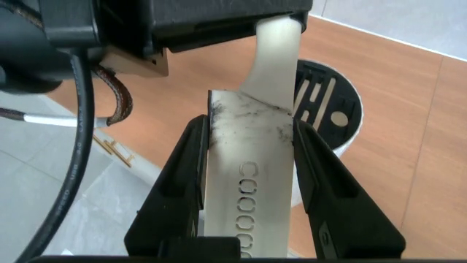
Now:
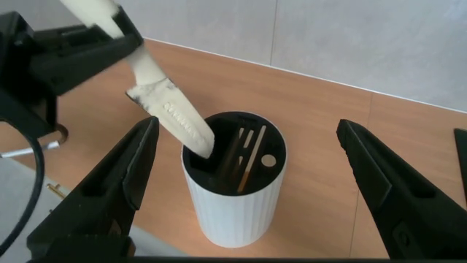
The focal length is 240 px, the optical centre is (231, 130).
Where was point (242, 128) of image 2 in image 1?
[307, 81]
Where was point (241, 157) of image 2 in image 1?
[306, 112]
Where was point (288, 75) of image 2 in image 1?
[342, 30]
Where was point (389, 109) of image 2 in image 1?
[462, 77]
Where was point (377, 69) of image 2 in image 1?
[460, 25]
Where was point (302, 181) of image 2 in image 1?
[352, 148]
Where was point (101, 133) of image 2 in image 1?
[137, 80]
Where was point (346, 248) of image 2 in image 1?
[398, 223]
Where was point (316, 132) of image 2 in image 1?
[370, 96]
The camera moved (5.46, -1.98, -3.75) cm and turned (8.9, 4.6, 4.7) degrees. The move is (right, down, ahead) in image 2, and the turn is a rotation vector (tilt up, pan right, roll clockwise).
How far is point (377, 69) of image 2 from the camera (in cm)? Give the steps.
In image 1: (460, 25)
Lens distortion: small
Without the rotation = (460, 25) rotated by (-8.9, -4.6, -4.7) degrees = (408, 57)
Disparity in x = 408 - 377 = 31 px
Pixels from centre = 408 - 231 = 177 px
Depth = (focal length * move right - pixels from centre * move ahead) / disparity = (240 * 5.46 - 177 * (-3.75)) / 31 = (1310.4 - (-663.75)) / 31 = 1974.15 / 31 = 63.7 cm
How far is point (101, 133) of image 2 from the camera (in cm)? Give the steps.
In image 1: (137, 80)
Lens distortion: small
Without the rotation = (137, 80) rotated by (-8.9, -4.6, -4.7) degrees = (114, 126)
Disparity in x = 114 - 101 = 13 px
Pixels from centre = 114 - 231 = -117 px
Depth = (focal length * move right - pixels from centre * move ahead) / disparity = (240 * 5.46 - (-117) * (-3.75)) / 13 = (1310.4 - 438.75) / 13 = 871.65 / 13 = 67.0 cm
